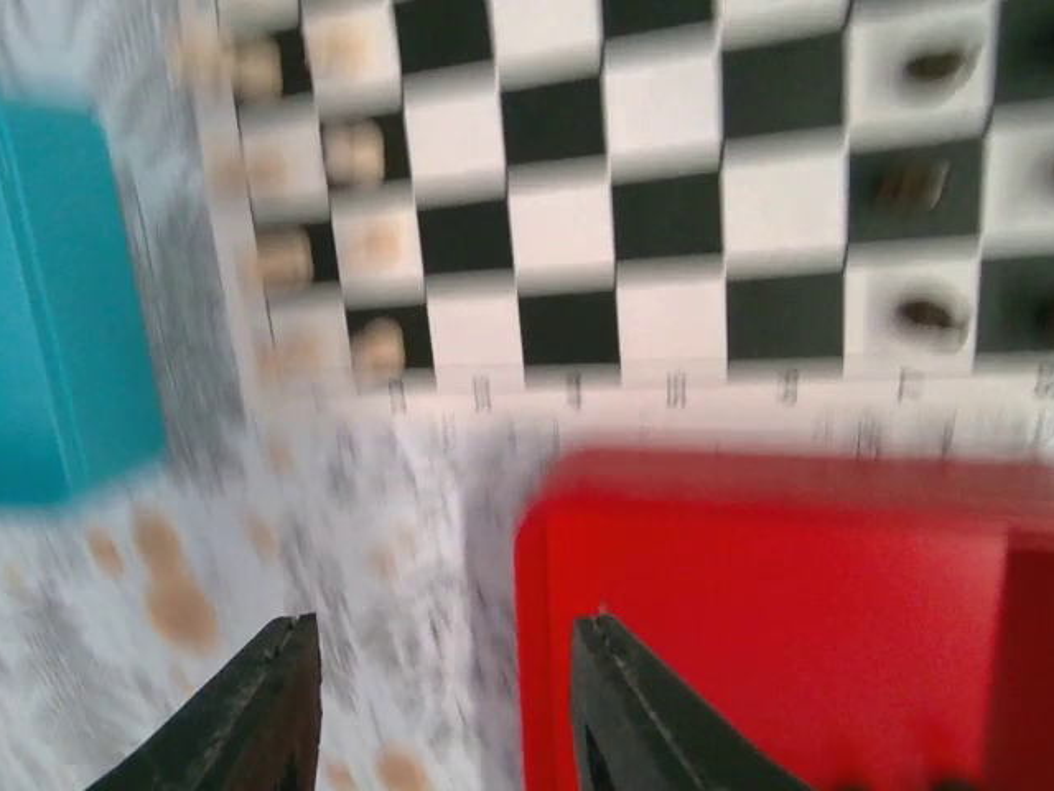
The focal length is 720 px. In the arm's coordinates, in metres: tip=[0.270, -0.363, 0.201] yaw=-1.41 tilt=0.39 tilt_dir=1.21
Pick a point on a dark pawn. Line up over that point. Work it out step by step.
Dark pawn: at (909, 185)
Going straight down, the gripper lands at: (615, 367)
Error right in the picture ≈ 0.088 m
Error up in the picture ≈ 0.063 m
Picture right, in the arm's axes = (cos(yaw), sin(yaw)) = (cos(-1.41), sin(-1.41)) = (0.160, -0.987)
Picture up, in the arm's axes = (-sin(yaw), cos(yaw)) = (0.987, 0.160)
Move = error right · picture right + error up · picture up = 0.088 · (0.160, -0.987) + 0.063 · (0.987, 0.160) = (0.076, -0.077) m
Goal = tip + move = (0.270, -0.363) + (0.076, -0.077) = (0.346, -0.440) m
Length of the move = √(0.076² + (-0.077)²) = 0.108 m
Lined up already (within 0.02 m)? 0.108 ≥ 0.02, so no
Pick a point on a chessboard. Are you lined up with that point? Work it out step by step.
Chessboard: at (560, 198)
Going straight down, the gripper lands at: (615, 367)
Error right in the picture ≈ -0.021 m
Error up in the picture ≈ 0.061 m
Picture right, in the arm's axes = (cos(yaw), sin(yaw)) = (cos(-1.41), sin(-1.41)) = (0.160, -0.987)
Picture up, in the arm's axes = (-sin(yaw), cos(yaw)) = (0.987, 0.160)
Move = error right · picture right + error up · picture up = -0.021 · (0.160, -0.987) + 0.061 · (0.987, 0.160) = (0.057, 0.030) m
Goal = tip + move = (0.270, -0.363) + (0.057, 0.030) = (0.327, -0.333) m
Length of the move = √(0.057² + 0.030²) = 0.064 m
Lined up (within 0.02 m)? 0.064 ≥ 0.02, so no
